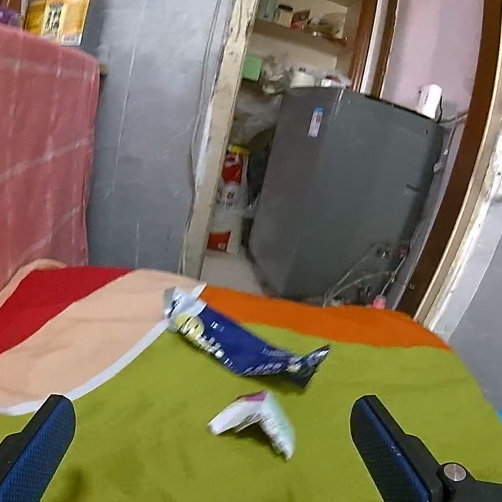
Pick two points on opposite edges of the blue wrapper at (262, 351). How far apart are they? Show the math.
True span ≈ 12.3 cm
Edge pixels: (165, 315), (315, 372)
Span in pixels = sqrt((315 - 165)^2 + (372 - 315)^2) = 160 px
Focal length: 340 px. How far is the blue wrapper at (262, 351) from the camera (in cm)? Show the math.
Depth = focal length * true span / span in pixels = 340 * 12.3 / 160 = 26.1 cm
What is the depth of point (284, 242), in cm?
121.2
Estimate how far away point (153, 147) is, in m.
0.592
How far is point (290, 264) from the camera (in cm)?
115.4
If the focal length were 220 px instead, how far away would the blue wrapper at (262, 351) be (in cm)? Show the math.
Depth = focal length * true span / span in pixels = 220 * 12.3 / 160 = 16.9 cm
